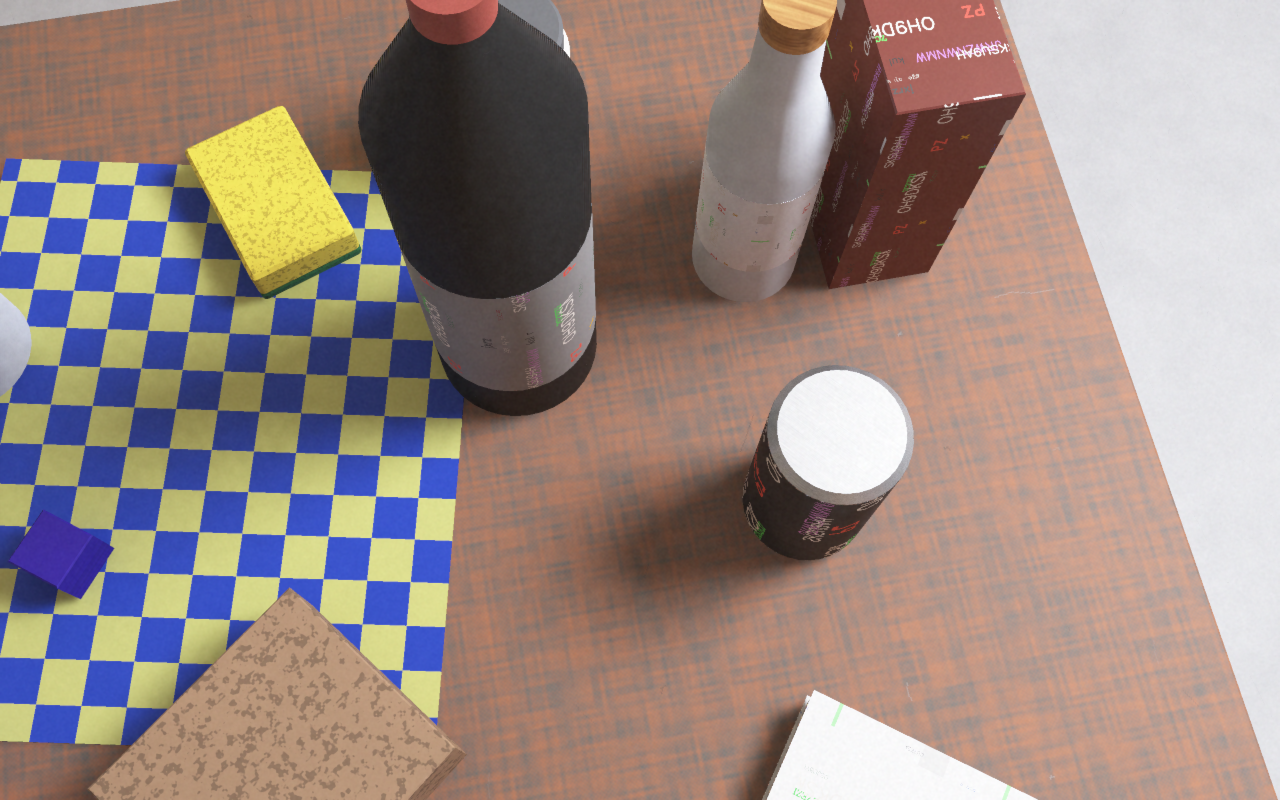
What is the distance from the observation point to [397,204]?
47.7 cm

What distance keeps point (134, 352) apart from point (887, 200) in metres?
0.416

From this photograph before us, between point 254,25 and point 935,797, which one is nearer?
point 935,797

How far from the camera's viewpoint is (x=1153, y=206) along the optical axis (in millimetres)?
1414

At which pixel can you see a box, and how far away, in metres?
(286, 725), 0.573 metres

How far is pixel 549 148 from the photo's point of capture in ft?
1.499

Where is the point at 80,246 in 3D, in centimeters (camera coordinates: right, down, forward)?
(-32.0, -8.8, 70.8)

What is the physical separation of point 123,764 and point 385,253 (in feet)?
0.993

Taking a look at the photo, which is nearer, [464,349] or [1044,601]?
[464,349]

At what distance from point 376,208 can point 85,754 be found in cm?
32.9

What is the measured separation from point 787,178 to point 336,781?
346 millimetres

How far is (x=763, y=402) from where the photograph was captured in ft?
2.250

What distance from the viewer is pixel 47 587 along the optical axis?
64.2 cm

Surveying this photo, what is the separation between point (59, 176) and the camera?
723 mm

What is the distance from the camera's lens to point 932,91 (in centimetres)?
54.3

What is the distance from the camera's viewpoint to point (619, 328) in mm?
699

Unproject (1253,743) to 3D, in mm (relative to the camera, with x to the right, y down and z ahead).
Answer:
(311, 174, 629)

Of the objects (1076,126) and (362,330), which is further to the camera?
(1076,126)
